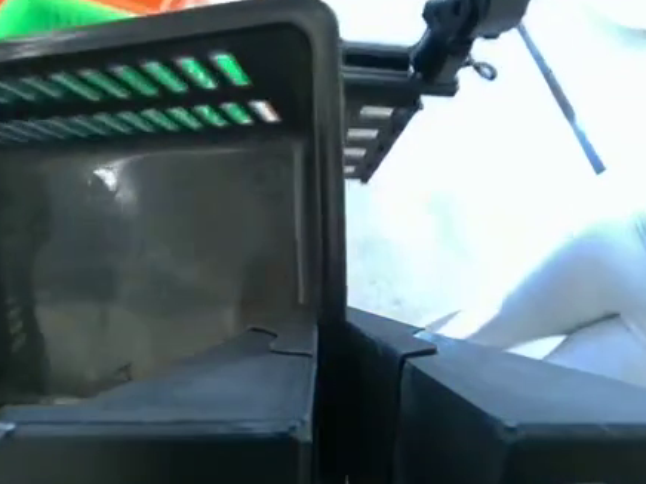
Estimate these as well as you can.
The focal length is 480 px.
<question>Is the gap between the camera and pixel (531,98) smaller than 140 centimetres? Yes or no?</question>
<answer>no</answer>
